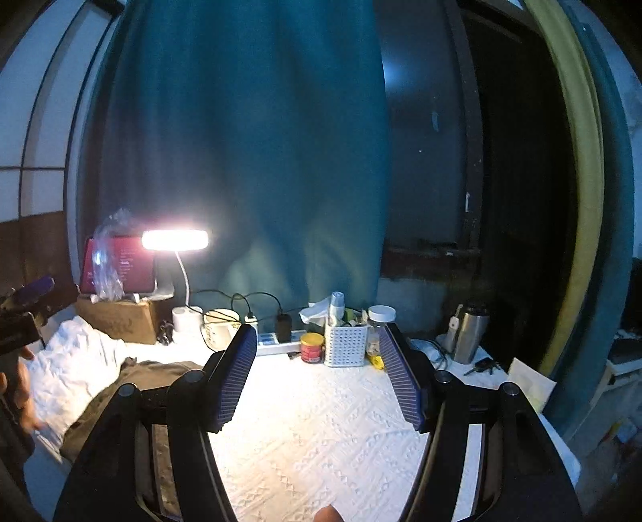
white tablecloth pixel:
<321, 442>
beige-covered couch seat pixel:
beige-covered couch seat not found
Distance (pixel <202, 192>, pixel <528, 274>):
36.9 inches
